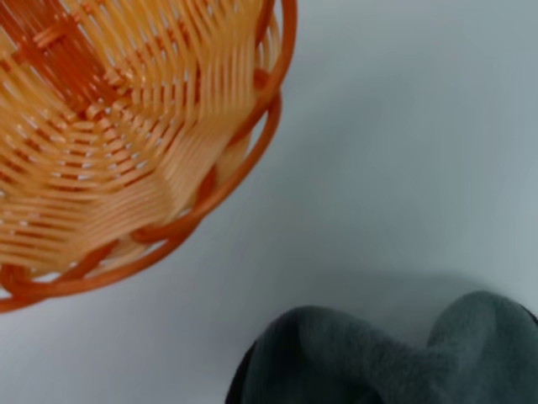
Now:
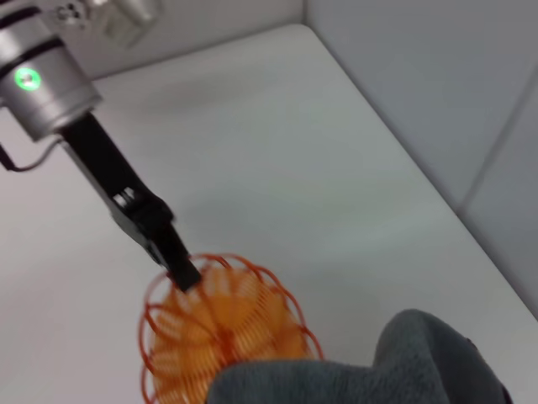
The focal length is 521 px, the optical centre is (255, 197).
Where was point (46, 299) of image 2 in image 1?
out of view
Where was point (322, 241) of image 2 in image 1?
out of view
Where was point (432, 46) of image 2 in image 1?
out of view
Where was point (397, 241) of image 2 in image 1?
out of view
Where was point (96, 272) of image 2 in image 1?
out of view
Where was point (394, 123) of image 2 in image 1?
out of view
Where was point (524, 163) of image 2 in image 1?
out of view
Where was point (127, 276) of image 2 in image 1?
out of view
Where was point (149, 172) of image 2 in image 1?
out of view
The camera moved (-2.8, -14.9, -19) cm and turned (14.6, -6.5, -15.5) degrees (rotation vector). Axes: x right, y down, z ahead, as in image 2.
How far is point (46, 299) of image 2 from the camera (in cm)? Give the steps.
Match in image 1: out of view, so can't triangulate
Depth ≈ 52.4 cm
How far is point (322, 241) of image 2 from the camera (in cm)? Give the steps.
Match in image 1: out of view, so can't triangulate
Depth ≈ 55.1 cm
